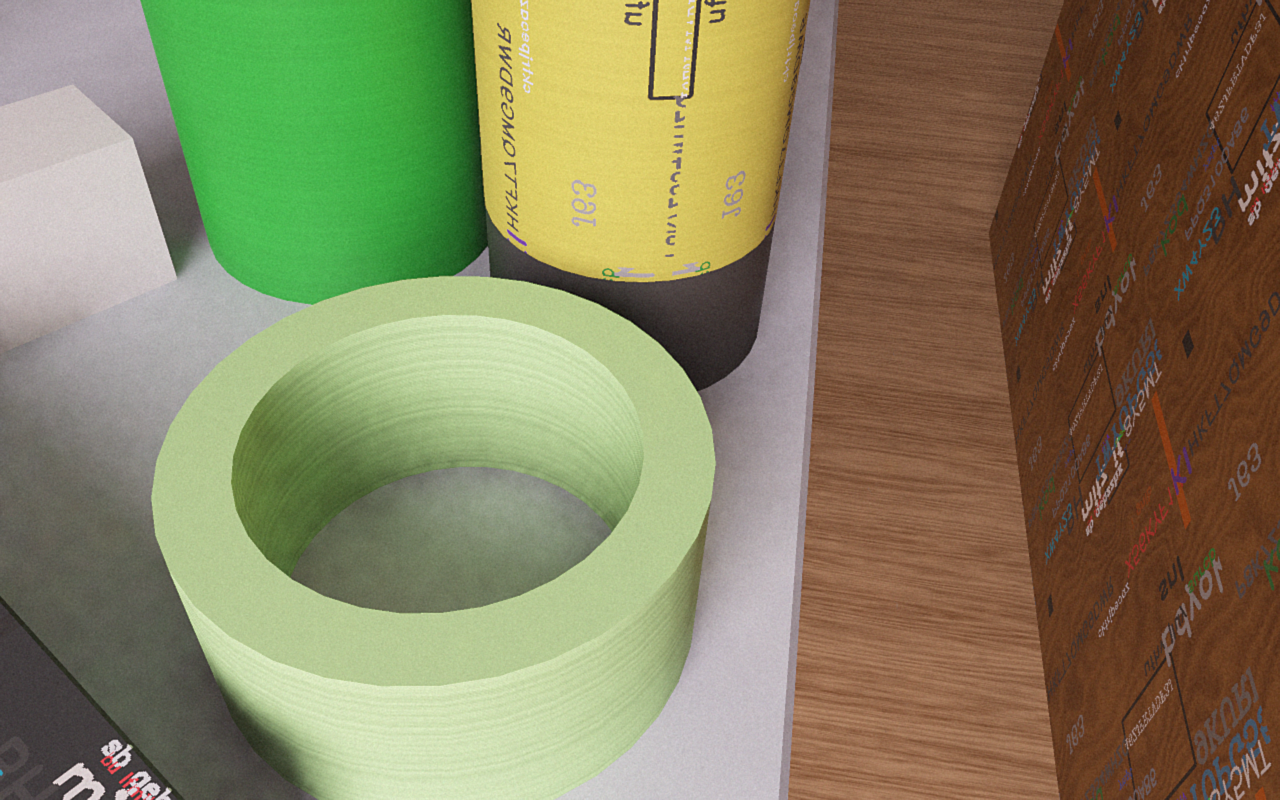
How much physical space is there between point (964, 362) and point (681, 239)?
3.391 feet

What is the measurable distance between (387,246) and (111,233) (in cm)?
7.2

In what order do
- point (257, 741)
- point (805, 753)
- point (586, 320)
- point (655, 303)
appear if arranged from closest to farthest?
point (257, 741), point (586, 320), point (655, 303), point (805, 753)

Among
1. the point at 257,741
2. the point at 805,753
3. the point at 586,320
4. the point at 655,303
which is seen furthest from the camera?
the point at 805,753

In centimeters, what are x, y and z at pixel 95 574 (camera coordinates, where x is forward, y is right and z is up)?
(23.7, -11.9, -3.8)

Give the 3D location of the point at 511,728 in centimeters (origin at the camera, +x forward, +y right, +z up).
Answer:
(18.1, -2.1, -5.5)

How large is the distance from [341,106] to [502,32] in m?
0.059

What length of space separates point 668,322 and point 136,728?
0.474 ft

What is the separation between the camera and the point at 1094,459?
34.73 inches

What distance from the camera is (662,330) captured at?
0.875 feet

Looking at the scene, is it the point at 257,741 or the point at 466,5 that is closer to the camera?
the point at 257,741

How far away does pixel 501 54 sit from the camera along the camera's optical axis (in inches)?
9.06

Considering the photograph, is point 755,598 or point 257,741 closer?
point 257,741

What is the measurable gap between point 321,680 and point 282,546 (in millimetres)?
70

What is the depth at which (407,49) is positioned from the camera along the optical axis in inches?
10.36

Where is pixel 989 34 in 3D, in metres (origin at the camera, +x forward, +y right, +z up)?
(1.822, 0.587, 0.614)

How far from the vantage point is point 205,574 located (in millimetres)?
180

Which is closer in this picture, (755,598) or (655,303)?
(755,598)

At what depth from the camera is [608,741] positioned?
0.203m

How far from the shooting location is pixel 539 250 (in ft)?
0.843

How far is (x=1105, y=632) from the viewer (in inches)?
31.68

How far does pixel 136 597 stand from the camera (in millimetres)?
233

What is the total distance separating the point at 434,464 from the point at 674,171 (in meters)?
0.091
